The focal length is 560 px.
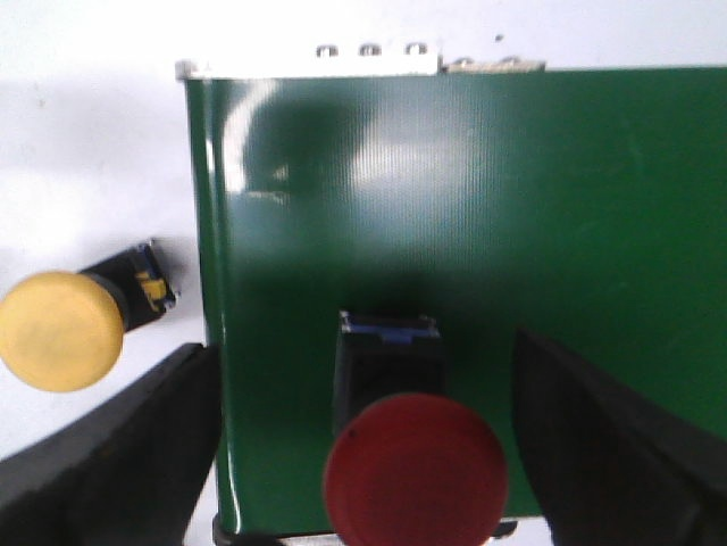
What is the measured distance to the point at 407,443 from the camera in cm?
10.8

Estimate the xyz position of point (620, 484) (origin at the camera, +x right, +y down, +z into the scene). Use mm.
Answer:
(38, 35, 83)

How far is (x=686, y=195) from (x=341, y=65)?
0.121 meters

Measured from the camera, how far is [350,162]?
177 mm

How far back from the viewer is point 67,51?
0.757 ft

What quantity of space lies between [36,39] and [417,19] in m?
0.157

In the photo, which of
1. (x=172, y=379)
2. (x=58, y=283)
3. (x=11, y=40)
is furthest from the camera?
(x=11, y=40)

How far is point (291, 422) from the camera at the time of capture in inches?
7.48

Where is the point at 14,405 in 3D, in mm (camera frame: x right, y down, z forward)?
(-158, 71, 253)

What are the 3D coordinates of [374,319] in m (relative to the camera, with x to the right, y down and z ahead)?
(0.003, 0.022, 0.174)

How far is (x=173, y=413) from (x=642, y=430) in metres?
0.076

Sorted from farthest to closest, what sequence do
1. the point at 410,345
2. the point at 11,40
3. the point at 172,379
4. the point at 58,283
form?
the point at 11,40 → the point at 58,283 → the point at 410,345 → the point at 172,379

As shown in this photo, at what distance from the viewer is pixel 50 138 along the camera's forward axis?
0.773ft

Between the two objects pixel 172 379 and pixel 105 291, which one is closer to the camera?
pixel 172 379

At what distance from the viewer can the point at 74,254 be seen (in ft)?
0.798

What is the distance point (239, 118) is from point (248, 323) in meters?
0.066

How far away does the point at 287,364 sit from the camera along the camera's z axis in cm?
18.7

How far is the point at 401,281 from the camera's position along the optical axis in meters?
0.185

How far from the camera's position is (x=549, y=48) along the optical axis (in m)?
0.242

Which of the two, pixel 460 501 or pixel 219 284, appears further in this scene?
pixel 219 284

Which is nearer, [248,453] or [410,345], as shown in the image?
[410,345]

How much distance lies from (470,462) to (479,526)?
0.013m

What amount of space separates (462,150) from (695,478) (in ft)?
0.412
